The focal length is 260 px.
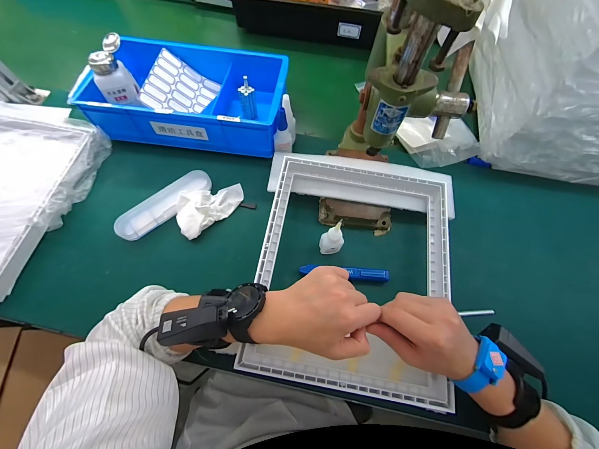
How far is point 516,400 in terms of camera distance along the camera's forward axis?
293 millimetres

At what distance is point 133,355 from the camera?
0.283m

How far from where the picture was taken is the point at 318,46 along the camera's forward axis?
0.694 metres

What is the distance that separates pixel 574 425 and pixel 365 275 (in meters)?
0.291

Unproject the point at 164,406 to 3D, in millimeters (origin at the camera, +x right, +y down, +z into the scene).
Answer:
(-135, 182, 260)

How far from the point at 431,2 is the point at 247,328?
33.5 cm

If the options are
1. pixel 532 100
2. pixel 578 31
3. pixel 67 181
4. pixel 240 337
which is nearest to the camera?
pixel 240 337

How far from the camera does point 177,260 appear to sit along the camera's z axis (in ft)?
1.430

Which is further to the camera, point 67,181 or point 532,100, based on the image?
point 67,181

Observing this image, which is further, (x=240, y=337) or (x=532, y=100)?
(x=532, y=100)

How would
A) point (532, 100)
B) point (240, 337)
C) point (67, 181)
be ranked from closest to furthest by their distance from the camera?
1. point (240, 337)
2. point (532, 100)
3. point (67, 181)

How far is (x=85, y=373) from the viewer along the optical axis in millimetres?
264

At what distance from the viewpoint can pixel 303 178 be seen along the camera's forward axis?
1.480 ft

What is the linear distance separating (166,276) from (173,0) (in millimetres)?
759

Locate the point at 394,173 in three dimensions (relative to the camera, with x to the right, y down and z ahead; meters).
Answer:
(0.167, -0.091, 0.456)

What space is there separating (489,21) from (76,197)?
2.127ft

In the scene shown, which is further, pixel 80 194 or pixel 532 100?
pixel 80 194

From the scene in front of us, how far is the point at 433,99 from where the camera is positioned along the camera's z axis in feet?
0.990

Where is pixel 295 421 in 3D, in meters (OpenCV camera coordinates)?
(-0.006, 0.346, 0.455)

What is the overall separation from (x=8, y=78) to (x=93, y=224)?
1.214 ft

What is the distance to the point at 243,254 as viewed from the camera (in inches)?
17.84

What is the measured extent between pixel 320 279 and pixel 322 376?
142 millimetres

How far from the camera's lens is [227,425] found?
456 millimetres
